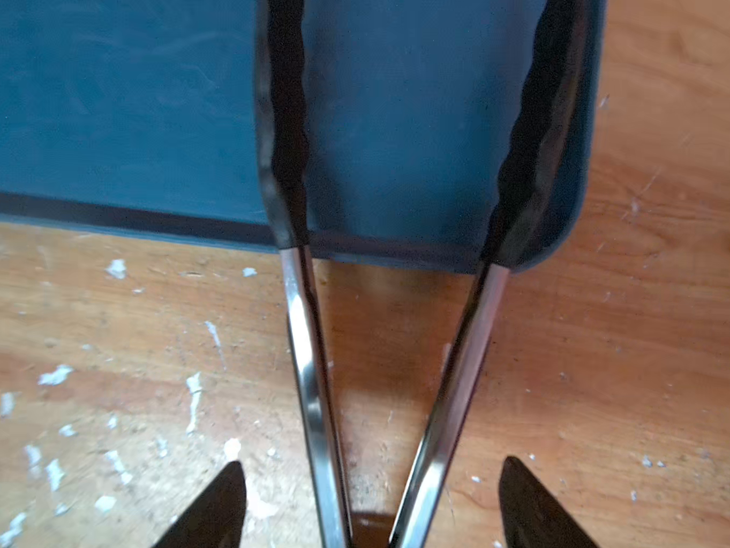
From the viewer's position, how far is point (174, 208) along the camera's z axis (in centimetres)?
14.1

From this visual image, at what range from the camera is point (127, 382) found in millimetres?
144

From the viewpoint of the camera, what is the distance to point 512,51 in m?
0.146

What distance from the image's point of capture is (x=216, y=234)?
139 mm

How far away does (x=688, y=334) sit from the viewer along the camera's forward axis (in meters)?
0.153

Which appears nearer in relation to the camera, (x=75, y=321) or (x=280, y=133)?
(x=280, y=133)

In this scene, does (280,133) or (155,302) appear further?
(155,302)

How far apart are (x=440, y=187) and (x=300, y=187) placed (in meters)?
0.059

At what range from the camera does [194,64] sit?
0.140 metres

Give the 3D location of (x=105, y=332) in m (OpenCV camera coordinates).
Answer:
(-0.101, 0.021, 0.144)

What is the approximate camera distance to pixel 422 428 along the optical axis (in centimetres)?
14.8

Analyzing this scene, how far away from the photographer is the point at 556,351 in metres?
0.150

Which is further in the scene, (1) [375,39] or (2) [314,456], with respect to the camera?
(1) [375,39]

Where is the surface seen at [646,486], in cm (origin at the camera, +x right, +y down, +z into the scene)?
(12.2, 8.5, 15.2)

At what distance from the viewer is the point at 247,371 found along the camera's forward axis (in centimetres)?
14.6

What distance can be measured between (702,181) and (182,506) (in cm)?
25.3

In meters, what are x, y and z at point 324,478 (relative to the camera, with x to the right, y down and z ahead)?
(-0.013, 0.065, 0.123)

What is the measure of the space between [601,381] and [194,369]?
16.9 cm

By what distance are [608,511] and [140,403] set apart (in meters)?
0.199

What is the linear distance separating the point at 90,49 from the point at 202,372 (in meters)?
0.122

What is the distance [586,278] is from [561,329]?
0.91 inches
